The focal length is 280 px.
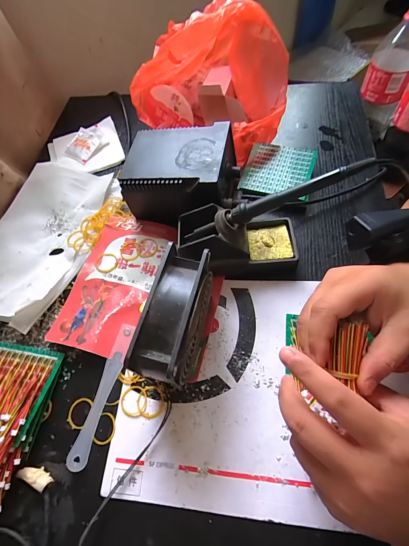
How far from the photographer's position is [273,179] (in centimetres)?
41.7

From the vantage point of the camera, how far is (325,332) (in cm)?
20.7

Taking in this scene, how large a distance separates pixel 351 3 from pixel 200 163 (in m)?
0.957

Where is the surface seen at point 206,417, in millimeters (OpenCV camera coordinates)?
(2, 156, 301)

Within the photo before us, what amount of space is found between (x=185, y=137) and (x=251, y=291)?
23.0 centimetres

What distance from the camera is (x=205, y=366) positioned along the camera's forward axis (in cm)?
32.7

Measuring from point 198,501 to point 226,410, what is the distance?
84 millimetres

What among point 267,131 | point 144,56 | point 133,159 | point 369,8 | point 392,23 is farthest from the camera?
point 392,23

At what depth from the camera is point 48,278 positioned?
392 millimetres

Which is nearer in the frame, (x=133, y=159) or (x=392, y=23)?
(x=133, y=159)

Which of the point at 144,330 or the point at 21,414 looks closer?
the point at 144,330

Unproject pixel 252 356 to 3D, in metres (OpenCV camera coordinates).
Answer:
(0.056, 0.097, 0.326)

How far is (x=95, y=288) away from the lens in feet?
1.257

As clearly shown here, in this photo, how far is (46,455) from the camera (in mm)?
303

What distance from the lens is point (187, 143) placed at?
0.378 meters

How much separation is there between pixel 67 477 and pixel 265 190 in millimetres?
425

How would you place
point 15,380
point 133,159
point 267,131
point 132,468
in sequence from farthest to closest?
point 267,131
point 133,159
point 15,380
point 132,468

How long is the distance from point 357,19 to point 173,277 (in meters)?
1.222

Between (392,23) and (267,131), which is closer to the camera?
(267,131)

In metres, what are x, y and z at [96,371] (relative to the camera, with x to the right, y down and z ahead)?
(-0.130, 0.118, 0.336)

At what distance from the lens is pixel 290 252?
36.2 cm

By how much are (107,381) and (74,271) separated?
0.554ft

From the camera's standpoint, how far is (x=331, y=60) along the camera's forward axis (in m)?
0.855
